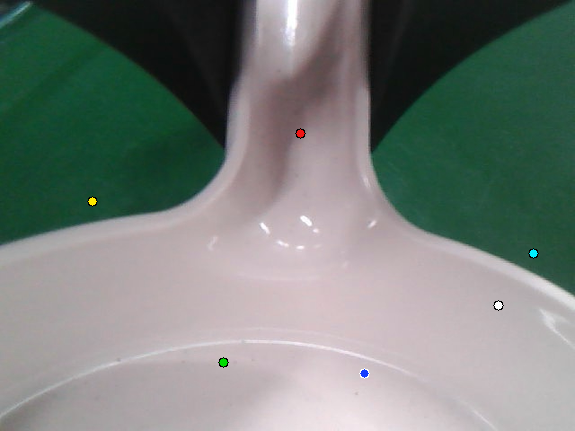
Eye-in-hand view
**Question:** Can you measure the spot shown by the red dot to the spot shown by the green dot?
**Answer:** 2.5 inches

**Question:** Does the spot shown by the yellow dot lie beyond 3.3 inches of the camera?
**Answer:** yes

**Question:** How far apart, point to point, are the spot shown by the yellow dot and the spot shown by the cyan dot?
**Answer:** 7.3 inches

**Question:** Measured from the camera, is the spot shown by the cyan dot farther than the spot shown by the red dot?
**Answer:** yes

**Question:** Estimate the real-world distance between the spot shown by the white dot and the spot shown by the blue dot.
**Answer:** 1.5 inches

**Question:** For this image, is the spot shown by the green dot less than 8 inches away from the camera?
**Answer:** yes

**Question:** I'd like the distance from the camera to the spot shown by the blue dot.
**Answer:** 4.7 inches

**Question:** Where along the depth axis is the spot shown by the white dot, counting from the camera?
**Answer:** 4.5 inches

